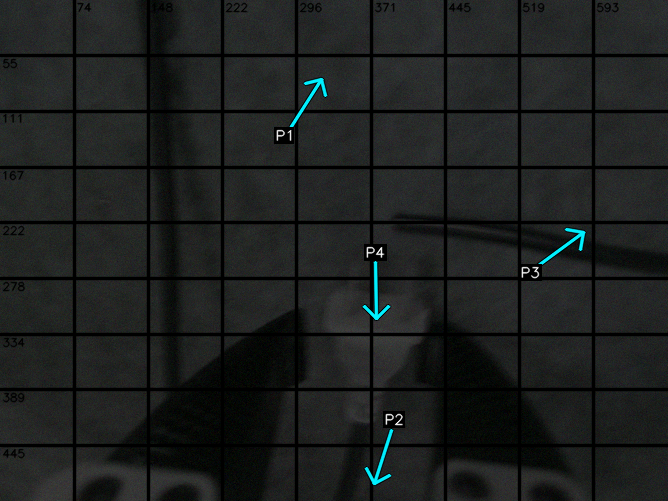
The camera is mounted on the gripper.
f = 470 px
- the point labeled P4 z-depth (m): 0.110
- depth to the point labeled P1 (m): 0.096
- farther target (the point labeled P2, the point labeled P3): point labeled P2
